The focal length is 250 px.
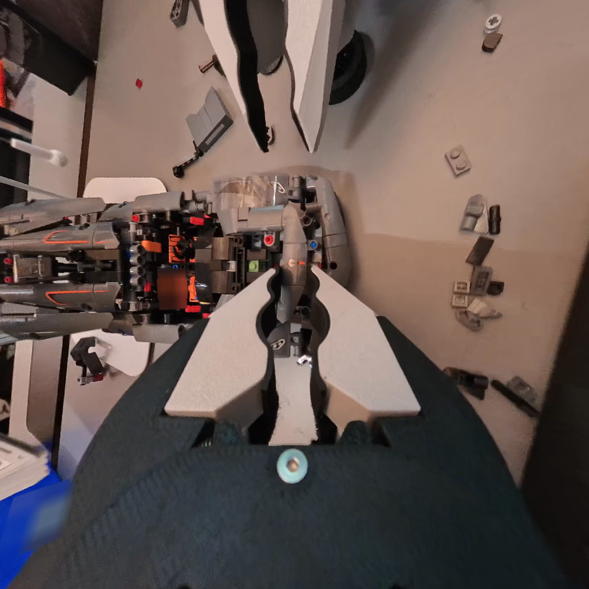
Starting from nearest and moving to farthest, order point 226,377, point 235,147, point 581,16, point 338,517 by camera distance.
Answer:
point 338,517, point 226,377, point 581,16, point 235,147

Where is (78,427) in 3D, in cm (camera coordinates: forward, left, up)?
(34.7, 30.4, -18.7)

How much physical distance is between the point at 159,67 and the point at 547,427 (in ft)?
1.466

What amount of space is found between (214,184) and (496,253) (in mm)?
184

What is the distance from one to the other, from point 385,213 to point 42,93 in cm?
56.5

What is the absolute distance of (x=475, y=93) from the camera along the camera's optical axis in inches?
5.85

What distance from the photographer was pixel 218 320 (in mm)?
93

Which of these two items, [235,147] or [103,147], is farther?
[103,147]

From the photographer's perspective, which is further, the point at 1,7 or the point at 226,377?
the point at 1,7

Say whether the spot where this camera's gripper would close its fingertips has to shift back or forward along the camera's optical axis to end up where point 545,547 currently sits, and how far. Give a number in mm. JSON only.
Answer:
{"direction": "back", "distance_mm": 109}

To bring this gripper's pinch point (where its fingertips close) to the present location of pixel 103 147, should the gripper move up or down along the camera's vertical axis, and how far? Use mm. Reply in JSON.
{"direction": "up", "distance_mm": 172}

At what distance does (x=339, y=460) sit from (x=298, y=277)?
0.103m

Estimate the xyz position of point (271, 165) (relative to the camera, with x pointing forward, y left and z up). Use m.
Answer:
(0.210, 0.019, 0.110)

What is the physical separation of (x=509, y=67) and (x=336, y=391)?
206 millimetres

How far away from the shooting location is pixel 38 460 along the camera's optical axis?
17.3cm

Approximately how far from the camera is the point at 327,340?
3.30 inches

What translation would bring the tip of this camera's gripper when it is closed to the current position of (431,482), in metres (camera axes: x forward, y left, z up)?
(-0.105, -0.026, -0.051)

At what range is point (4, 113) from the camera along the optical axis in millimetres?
1236

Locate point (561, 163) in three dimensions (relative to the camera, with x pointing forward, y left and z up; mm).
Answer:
(132, -143, 70)

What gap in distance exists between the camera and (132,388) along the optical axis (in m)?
0.068

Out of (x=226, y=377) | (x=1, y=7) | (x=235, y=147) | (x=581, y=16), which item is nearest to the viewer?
(x=226, y=377)

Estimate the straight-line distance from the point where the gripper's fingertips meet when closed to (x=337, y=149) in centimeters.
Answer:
10.4

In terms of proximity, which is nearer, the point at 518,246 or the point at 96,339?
the point at 518,246

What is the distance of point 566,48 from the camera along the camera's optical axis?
0.131 metres

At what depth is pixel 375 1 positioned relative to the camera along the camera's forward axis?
173mm

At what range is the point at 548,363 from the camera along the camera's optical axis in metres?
0.135
